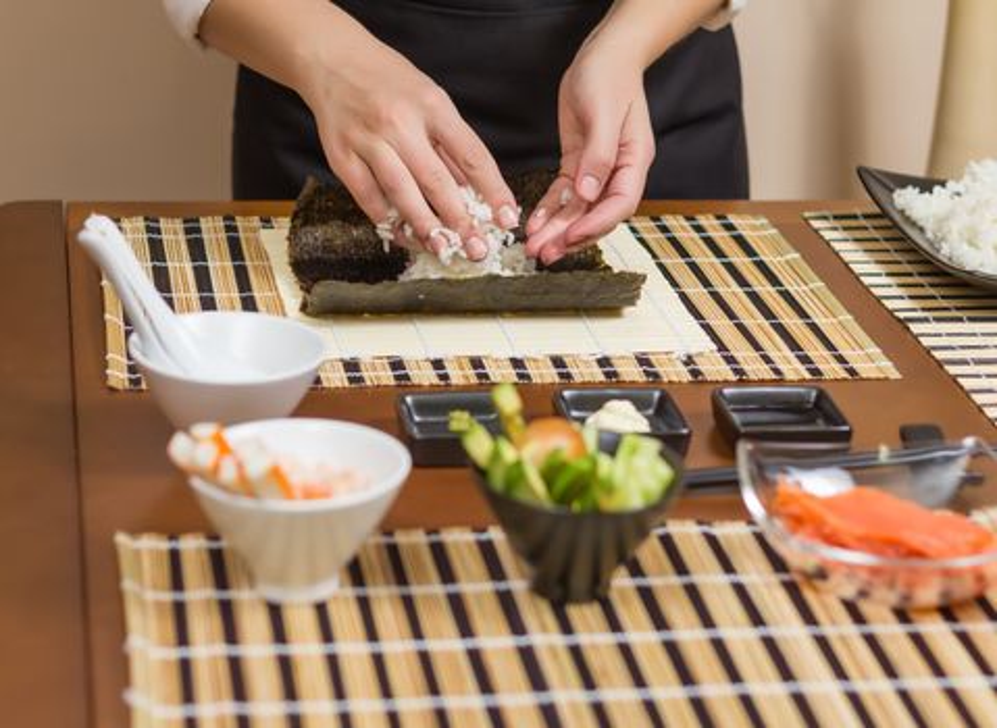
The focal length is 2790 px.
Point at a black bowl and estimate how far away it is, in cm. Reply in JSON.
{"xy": [575, 539], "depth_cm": 126.3}
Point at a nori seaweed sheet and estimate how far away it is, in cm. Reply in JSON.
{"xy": [375, 271], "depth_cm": 169.1}
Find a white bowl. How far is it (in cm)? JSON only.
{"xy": [307, 525], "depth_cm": 125.2}
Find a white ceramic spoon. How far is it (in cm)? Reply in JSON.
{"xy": [157, 310], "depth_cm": 141.3}
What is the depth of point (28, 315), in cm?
163.0
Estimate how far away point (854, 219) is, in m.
1.872
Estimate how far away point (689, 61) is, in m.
2.047
